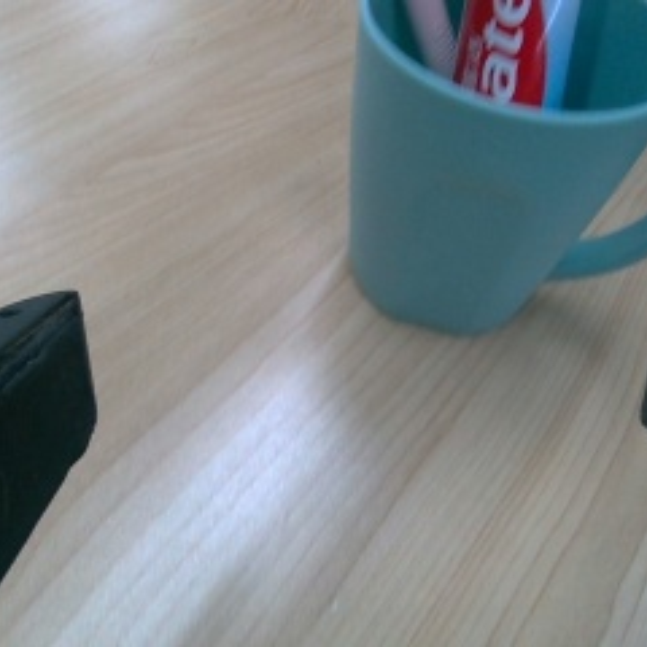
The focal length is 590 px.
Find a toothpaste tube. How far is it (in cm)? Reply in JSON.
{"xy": [516, 33], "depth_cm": 15.4}
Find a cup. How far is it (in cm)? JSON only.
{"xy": [489, 179], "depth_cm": 15.1}
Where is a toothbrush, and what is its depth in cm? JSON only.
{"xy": [432, 28], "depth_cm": 17.7}
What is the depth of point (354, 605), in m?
0.16
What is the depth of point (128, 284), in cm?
22.0
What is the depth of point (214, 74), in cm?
29.8
